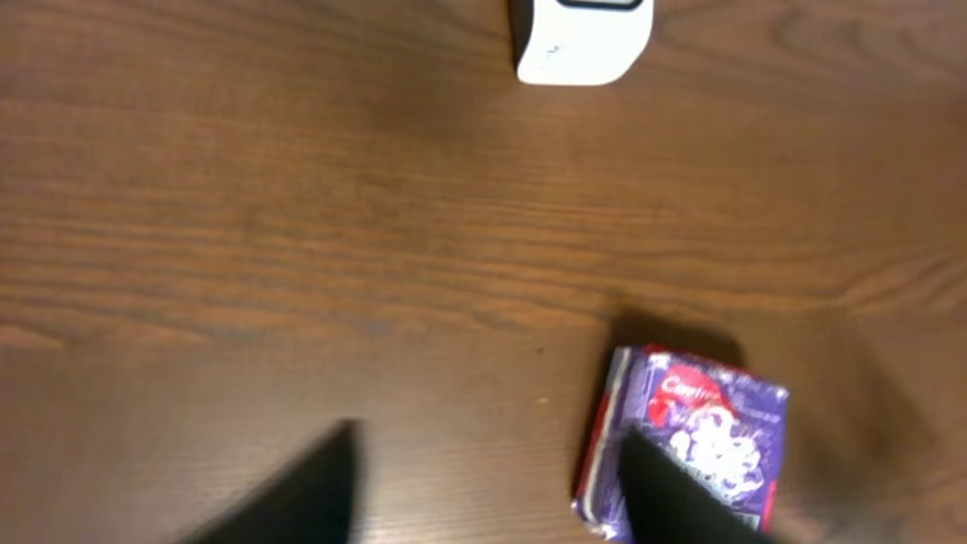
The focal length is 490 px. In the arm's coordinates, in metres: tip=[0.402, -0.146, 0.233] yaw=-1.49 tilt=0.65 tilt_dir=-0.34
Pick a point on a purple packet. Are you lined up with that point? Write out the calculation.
Purple packet: pixel (703, 408)
Where the gripper would land if it went straight down: (376, 370)
Gap right in the picture ≈ 0.196 m
Gap up in the picture ≈ -0.023 m
Picture right, in the arm's axes = (cos(yaw), sin(yaw)) = (cos(-1.49), sin(-1.49)) = (0.081, -0.997)
Picture up, in the arm's axes = (-sin(yaw), cos(yaw)) = (0.997, 0.081)
Move = gap right * picture right + gap up * picture up = 0.196 * (0.081, -0.997) + (-0.023) * (0.997, 0.081) = (-0.007, -0.197) m
New position = tip + move = (0.402, -0.146) + (-0.007, -0.197) = (0.395, -0.343) m
Length of the move = sqrt((-0.007)^2 + (-0.197)^2) = 0.197 m
Lined up (within 0.02 m)? 0.197 >= 0.02, so no
